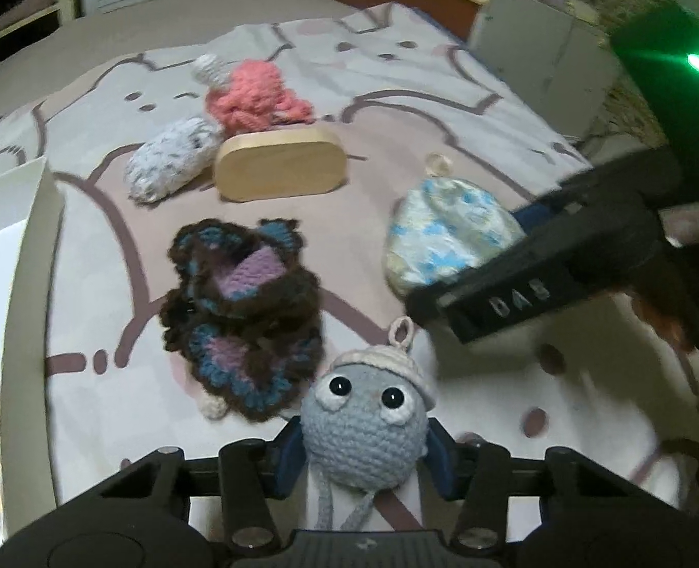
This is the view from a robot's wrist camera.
Determine the distance from the point at (195, 402) to the point at (426, 541).
A) 6.7 cm
B) 14.5 cm
C) 3.1 cm
Answer: B)
does the camera sit more than 80 cm from the point at (332, 61)
A) Yes
B) No
Answer: B)
How far is the point at (378, 13) from where the picture was taken?
A) 17.6 cm
B) 29.3 cm
C) 10.5 cm
D) 48.9 cm
Answer: D)
Report the depth value at the point at (426, 541).
A) 5.4 cm
B) 2.0 cm
C) 9.0 cm
D) 3.3 cm
Answer: A)
Tell me which of the point at (165, 503) and the point at (195, 402) sits nearer to the lens.
A) the point at (165, 503)
B) the point at (195, 402)
Answer: A)
Find the distance between the point at (488, 457) and the camera.
A) 4.1 cm
B) 8.9 cm
Answer: B)
distance from camera to the point at (504, 246)?
A) 11.0 cm
B) 20.7 cm
Answer: B)
how far is it the point at (378, 13) to the point at (332, 61)
A) 17.9 cm
B) 1.8 cm
C) 3.9 cm
D) 8.3 cm
Answer: A)
